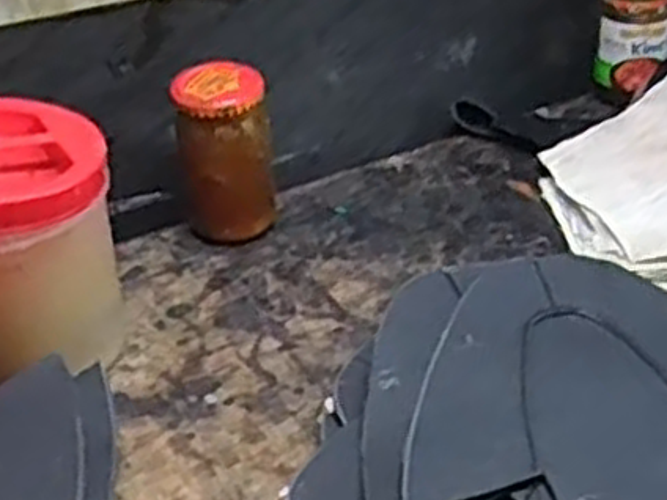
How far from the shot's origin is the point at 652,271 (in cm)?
69.6

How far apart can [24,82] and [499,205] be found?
34.1 cm

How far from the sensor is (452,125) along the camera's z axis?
0.886 meters

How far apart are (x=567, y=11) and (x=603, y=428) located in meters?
0.491

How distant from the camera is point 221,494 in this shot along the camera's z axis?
1.866 ft

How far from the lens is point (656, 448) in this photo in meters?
0.499

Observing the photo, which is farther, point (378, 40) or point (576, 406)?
point (378, 40)

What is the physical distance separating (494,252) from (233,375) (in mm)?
210

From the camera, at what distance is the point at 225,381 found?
25.40 inches

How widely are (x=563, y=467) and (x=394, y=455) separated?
0.080 metres

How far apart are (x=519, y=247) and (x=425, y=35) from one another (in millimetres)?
219

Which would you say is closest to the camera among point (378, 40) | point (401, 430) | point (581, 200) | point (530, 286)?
point (401, 430)

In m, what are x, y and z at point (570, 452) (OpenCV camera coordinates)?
(0.112, 0.096, 0.501)

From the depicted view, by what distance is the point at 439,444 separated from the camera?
0.507m

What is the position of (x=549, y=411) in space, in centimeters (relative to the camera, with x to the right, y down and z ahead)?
(10.7, 7.9, 52.2)

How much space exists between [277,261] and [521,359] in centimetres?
24.3

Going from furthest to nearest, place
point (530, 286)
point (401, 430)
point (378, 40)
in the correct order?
point (378, 40) → point (530, 286) → point (401, 430)

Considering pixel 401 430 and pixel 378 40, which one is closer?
pixel 401 430

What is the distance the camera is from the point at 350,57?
0.843 m

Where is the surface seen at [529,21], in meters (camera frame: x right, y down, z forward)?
(0.165, -0.192, 0.905)

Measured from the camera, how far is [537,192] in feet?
2.621

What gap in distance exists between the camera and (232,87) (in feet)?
2.357

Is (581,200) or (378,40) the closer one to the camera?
(581,200)
